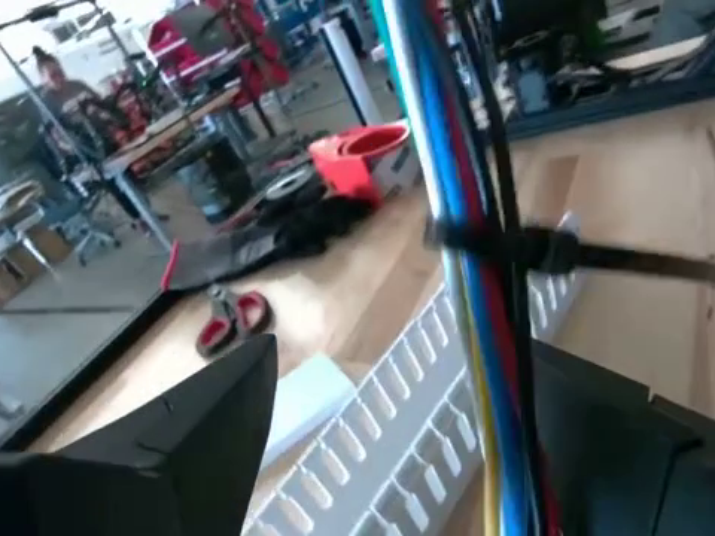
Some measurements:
Give an estimate of the distance between point (651, 119) and point (365, 425). In centimeters, please.

39.4 cm.

How far off is point (157, 380) from whoever took this picture (centimeters)?

42.7 cm.

Estimate how far from the lens point (651, 119) is. In centimeters, please.

44.3 cm.

Check whether point (315, 241) lies at a greater depth than point (58, 359). Answer yes or no.

No.

Tell me the distance from the viewpoint to point (574, 30). In centimeters, please.

47.1 cm.

Where along the depth axis is point (365, 425), counting from the camera (centimeters)?

24.9 cm.

depth from camera for point (405, 152)
In centimeters, please.

52.5 cm.

What is the true 3D distance from point (157, 380) to point (574, 30) (centimeters)?

51.4 cm.

